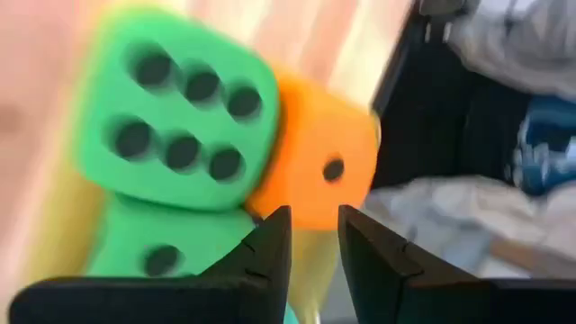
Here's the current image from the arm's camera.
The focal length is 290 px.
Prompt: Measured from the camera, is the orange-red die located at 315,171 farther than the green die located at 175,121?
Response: yes

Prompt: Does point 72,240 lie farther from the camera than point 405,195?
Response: no

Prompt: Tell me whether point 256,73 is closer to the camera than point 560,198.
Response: yes

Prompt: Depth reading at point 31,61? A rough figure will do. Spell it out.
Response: fifteen centimetres

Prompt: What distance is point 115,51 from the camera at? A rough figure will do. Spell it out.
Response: eleven centimetres

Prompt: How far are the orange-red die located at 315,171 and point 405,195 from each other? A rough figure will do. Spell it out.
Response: fifty-five centimetres

